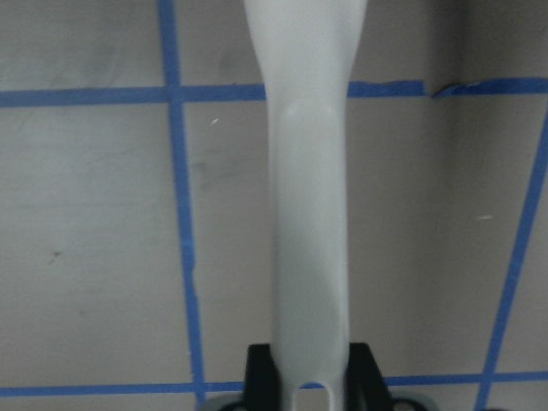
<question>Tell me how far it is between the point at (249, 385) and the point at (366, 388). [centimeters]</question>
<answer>3.2</answer>
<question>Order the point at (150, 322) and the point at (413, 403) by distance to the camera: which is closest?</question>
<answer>point at (413, 403)</answer>
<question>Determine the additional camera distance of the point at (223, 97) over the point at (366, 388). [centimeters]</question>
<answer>15.8</answer>
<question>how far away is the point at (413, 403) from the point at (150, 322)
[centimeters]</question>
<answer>27.9</answer>
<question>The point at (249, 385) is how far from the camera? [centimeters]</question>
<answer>13.0</answer>
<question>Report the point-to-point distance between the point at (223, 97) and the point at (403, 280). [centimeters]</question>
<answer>18.7</answer>
